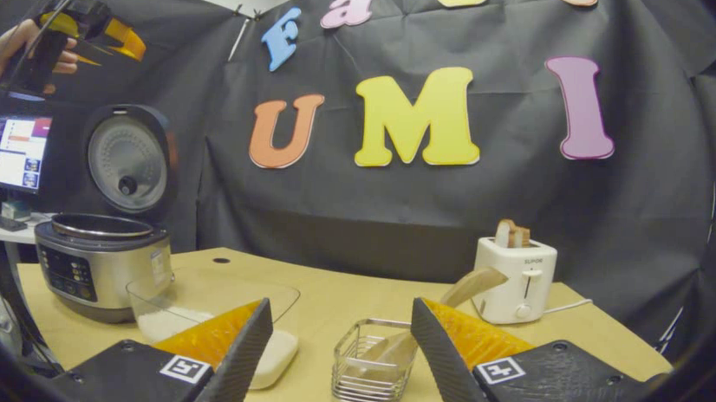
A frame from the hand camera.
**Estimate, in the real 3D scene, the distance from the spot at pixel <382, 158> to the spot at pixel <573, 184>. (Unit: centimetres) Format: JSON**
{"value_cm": 51.8}

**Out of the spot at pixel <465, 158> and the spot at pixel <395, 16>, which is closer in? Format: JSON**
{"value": "spot at pixel <465, 158>"}

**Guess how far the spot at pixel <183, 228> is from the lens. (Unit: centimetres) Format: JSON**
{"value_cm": 113.7}

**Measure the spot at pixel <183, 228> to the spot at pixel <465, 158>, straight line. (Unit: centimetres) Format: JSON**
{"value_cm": 120.4}

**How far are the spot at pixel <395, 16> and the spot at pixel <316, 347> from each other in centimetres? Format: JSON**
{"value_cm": 111.5}

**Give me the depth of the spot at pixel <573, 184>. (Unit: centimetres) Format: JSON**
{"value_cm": 52.9}

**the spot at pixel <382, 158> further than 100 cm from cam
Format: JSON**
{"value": false}

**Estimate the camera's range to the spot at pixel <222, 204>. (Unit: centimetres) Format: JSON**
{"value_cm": 113.3}

